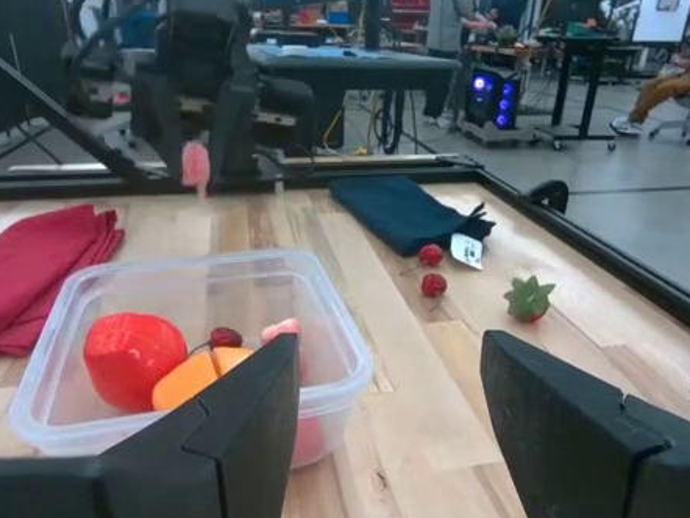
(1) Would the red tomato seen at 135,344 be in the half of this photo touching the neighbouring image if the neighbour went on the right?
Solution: no
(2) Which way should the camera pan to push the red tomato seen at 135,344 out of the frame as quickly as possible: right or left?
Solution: right
